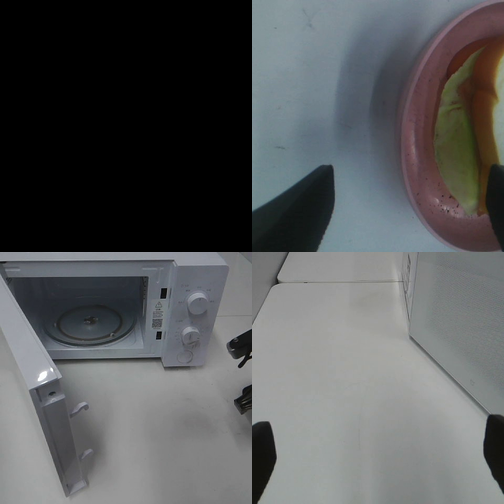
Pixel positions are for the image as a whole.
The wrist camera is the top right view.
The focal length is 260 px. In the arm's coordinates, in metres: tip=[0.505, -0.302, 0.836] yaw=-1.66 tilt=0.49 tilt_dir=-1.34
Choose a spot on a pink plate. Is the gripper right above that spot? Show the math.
Pink plate: pixel (419, 158)
Where the gripper would land: (358, 136)
Gap right in the picture ≈ 0.045 m
Gap up in the picture ≈ -0.020 m
Picture right, in the arm's axes = (cos(yaw), sin(yaw)) = (cos(-1.66), sin(-1.66)) = (-0.089, -0.996)
Picture up, in the arm's axes = (-sin(yaw), cos(yaw)) = (0.996, -0.089)
Move = gap right * picture right + gap up * picture up = 0.045 * (-0.089, -0.996) + (-0.020) * (0.996, -0.089) = (-0.024, -0.043) m
New position = tip + move = (0.505, -0.302) + (-0.024, -0.043) = (0.481, -0.345) m
Distance to move = sqrt((-0.024)^2 + (-0.043)^2) = 0.049 m
Lined up (within 0.02 m)? 0.049 >= 0.02, so no
